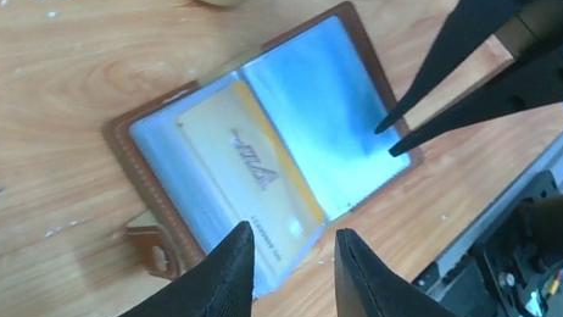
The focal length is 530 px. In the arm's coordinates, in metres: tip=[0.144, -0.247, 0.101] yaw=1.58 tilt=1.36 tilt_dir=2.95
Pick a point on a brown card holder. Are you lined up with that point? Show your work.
Brown card holder: at (161, 235)
Where the gripper would land if lowered straight down: (137, 286)
Error right in the picture ≈ 0.004 m
Error up in the picture ≈ 0.021 m
Picture right, in the arm's axes = (cos(yaw), sin(yaw)) = (cos(1.58), sin(1.58)) = (-0.009, 1.000)
Picture up, in the arm's axes = (-sin(yaw), cos(yaw)) = (-1.000, -0.009)
Move = error right · picture right + error up · picture up = 0.004 · (-0.009, 1.000) + 0.021 · (-1.000, -0.009) = (-0.021, 0.004) m
Goal = tip + move = (0.144, -0.247) + (-0.021, 0.004) = (0.123, -0.243) m
Length of the move = √((-0.021)² + 0.004²) = 0.021 m
Lined up (within 0.02 m)? 0.021 ≥ 0.02, so no
